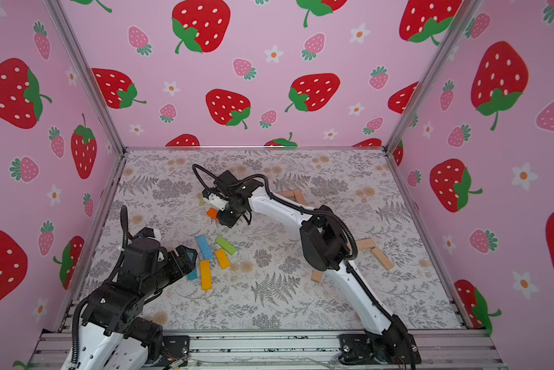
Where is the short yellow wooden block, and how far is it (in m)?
(225, 263), 0.904 m
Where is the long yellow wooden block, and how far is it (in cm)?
(205, 266), 89.8 cm
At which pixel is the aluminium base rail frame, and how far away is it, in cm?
(245, 359), 73.9 cm
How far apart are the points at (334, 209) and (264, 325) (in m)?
0.473
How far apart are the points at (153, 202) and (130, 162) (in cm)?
24.5
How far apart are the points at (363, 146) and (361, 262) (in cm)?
57.5
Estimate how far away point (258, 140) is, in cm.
123.4
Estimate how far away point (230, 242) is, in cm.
95.5
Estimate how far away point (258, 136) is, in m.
1.224
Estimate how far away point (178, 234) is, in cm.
97.6
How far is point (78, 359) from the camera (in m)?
0.449
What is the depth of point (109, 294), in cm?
50.6
